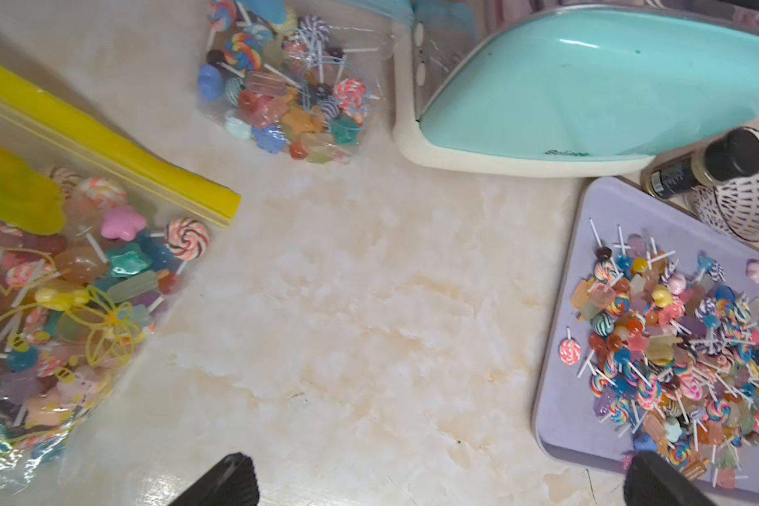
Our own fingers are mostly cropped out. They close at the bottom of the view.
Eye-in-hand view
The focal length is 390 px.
What's the sideways correction so the jaws line up with the full yellow-zip bag near x=20, y=308?
A) left by 9.2 inches
B) right by 9.2 inches
A
What's the sideways correction so the jaws line up with the toaster near x=600, y=82?
A) right by 3.7 inches
B) left by 3.7 inches
A
What's the sideways correction so the jaws line up with the full blue-zip bag near x=289, y=82?
A) right by 4.4 inches
B) left by 4.4 inches
B
what is distance of the full yellow-zip bag near x=20, y=308 to the camera
A) 24.2 inches
B) 8.7 inches
C) 14.5 inches
D) 40.2 inches
B
I need the approach-axis distance from the fingertips to the full blue-zip bag near x=289, y=82.
A) 18.6 inches
B) 32.9 inches
C) 10.5 inches
D) 5.9 inches
C
What is the remaining forward travel for the fingers to reach the toaster near x=600, y=82?
A) 10.9 inches
B) 7.2 inches
B
